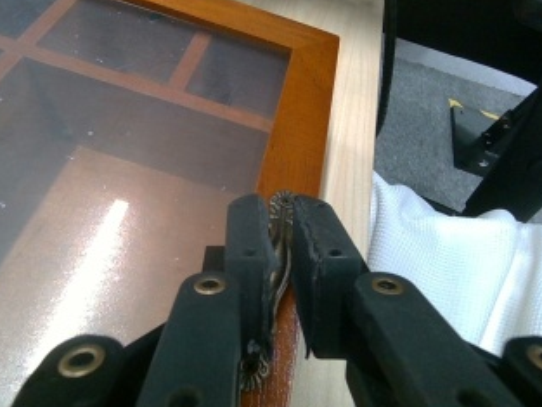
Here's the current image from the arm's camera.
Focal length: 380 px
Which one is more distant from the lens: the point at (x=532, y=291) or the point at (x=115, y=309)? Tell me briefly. The point at (x=532, y=291), I'd say.
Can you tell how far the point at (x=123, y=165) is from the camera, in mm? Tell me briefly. About 175 mm from the camera.
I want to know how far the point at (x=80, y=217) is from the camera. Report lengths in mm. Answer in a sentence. That's 158 mm.
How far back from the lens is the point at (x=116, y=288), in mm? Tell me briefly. 142 mm from the camera.
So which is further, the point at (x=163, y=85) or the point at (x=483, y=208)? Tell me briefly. Farther: the point at (x=483, y=208)
